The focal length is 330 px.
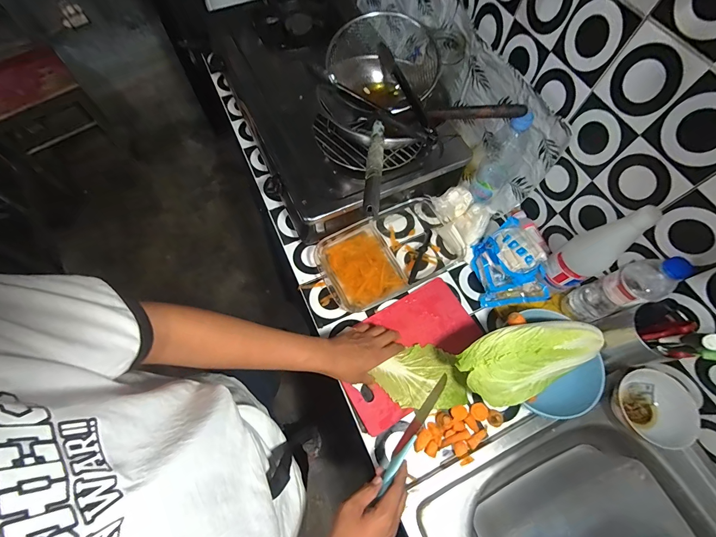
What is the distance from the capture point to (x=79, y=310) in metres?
0.268

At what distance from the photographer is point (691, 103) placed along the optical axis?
0.404m

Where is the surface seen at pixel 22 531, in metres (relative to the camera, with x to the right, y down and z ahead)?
(-0.159, 0.125, 0.155)

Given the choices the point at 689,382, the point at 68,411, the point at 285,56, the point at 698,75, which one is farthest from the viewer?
the point at 285,56

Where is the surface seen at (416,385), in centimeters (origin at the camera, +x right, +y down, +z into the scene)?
(10.5, 21.3, 59.2)

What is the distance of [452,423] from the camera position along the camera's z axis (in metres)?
0.565

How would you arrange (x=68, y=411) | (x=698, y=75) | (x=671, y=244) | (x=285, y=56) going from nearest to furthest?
1. (x=68, y=411)
2. (x=698, y=75)
3. (x=671, y=244)
4. (x=285, y=56)

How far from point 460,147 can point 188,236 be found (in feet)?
4.557

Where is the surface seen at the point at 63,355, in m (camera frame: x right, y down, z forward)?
(-0.219, 0.065, 0.244)

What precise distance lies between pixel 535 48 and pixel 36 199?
208.0 cm

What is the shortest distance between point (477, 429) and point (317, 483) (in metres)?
0.893

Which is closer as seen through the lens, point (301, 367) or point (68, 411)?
point (68, 411)

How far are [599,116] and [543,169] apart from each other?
13.5cm

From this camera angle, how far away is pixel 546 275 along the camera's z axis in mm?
638

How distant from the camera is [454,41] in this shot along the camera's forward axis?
0.730m

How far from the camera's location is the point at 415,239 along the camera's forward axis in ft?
2.376

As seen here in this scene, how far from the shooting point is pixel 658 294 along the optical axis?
48.6 cm

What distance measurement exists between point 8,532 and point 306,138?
90.4cm

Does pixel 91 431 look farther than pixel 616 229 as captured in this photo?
No

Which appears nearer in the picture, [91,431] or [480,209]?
[91,431]

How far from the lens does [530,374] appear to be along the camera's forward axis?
531mm

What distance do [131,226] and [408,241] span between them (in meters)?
1.579

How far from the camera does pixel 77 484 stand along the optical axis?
0.603 feet
